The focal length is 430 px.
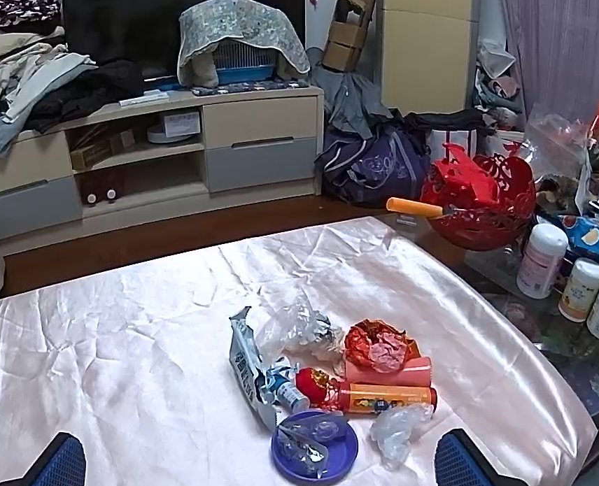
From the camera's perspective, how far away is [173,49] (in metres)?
1.693

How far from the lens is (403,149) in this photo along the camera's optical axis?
1796mm

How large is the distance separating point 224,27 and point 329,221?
85.4 cm

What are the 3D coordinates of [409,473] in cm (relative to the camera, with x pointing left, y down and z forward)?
(-10.2, 19.9, 33.3)

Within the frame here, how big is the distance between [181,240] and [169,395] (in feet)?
3.818

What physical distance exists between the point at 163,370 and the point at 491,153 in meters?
1.878

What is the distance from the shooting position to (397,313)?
0.533 metres

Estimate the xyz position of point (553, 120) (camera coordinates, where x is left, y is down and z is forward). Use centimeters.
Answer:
(-52.2, -27.0, 75.2)

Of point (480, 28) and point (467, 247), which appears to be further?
point (480, 28)

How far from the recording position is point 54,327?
48.7cm

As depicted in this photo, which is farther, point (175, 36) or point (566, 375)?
point (175, 36)

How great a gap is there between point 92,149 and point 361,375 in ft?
4.650

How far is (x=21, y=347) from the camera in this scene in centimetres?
44.8

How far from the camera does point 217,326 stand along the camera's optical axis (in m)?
0.503

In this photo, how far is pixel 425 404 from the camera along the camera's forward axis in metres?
0.375

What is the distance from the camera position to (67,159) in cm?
136.7

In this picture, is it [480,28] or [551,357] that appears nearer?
[551,357]

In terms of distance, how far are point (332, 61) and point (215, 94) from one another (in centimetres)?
63.7

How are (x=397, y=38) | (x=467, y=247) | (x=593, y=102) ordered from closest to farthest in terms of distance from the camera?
(x=467, y=247), (x=593, y=102), (x=397, y=38)

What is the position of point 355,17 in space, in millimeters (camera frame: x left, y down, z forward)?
(-277, -1068, 1814)

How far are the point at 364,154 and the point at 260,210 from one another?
490 millimetres

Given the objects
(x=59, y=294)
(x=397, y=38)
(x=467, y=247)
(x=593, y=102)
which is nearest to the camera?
(x=59, y=294)

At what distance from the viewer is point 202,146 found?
159.8cm
